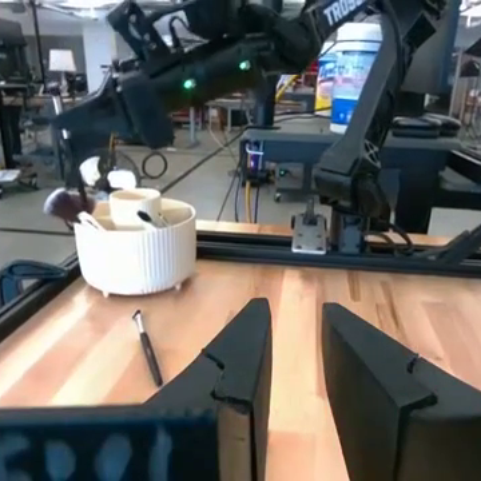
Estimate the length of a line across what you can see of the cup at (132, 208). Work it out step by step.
Physical span ≈ 5.8 cm
Endpoints: (109, 209), (159, 207)
Span in the image = sqrt((159 - 109)^2 + (209 - 207)^2) = 50 px
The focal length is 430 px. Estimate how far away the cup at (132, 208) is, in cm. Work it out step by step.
Depth = focal length * physical span / span in the image = 430 * 5.8 / 50 = 49.9 cm
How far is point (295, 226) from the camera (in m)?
0.682
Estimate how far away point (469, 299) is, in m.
0.548
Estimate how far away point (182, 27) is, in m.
0.408
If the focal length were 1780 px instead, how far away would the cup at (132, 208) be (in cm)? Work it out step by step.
Depth = focal length * physical span / span in the image = 1780 * 5.8 / 50 = 206.5 cm
